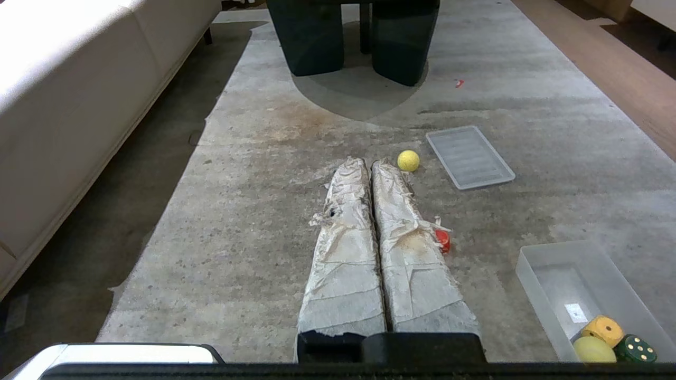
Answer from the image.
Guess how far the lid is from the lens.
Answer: That's 106.9cm.
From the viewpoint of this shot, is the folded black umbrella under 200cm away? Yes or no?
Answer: There isn't a folded black umbrella in this view.
